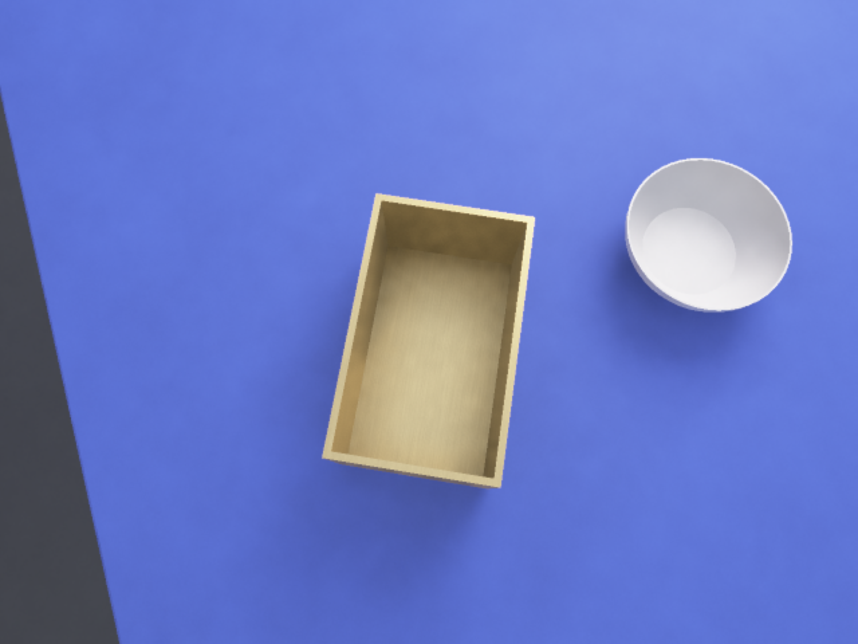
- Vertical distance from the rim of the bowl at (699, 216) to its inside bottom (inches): 1.1
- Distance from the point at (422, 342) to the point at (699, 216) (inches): 7.1
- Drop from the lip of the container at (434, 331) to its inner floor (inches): 2.3
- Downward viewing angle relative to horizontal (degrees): 75
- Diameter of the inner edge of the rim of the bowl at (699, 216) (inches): 3.4
